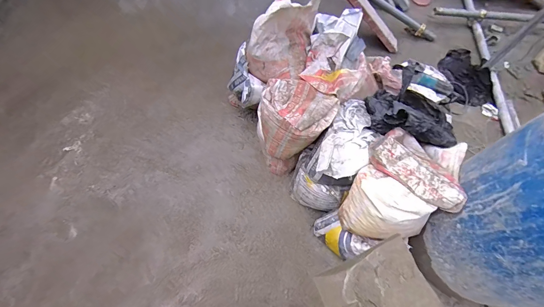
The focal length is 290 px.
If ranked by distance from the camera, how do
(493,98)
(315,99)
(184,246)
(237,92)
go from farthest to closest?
(493,98), (237,92), (184,246), (315,99)

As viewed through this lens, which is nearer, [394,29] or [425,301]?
[425,301]

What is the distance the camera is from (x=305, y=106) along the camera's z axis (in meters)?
1.196

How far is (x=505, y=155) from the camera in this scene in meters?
0.858

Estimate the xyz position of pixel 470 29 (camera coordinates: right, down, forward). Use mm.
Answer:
(1323, -827, 1907)

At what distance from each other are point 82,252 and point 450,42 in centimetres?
245.5

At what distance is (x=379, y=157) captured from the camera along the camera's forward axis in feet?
3.538

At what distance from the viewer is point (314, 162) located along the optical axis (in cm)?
123.8

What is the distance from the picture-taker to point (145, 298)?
1.239 meters

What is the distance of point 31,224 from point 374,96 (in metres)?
1.759

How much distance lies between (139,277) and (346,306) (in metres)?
0.946

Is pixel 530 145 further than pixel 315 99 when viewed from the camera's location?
No

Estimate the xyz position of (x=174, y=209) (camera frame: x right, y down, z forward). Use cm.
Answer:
(-47.7, 27.3, 138.9)

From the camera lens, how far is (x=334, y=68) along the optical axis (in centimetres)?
129.6

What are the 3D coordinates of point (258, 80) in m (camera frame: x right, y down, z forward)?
(-0.064, -0.344, 1.354)

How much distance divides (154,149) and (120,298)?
736 mm

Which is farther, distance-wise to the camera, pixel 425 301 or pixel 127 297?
pixel 127 297

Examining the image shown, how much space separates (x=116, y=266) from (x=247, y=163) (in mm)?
755

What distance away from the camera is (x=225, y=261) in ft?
4.332

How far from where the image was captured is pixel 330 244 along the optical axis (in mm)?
1276

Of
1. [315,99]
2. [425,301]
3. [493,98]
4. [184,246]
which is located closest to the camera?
[425,301]

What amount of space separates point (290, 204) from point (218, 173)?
0.396 meters

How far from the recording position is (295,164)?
1.429 m
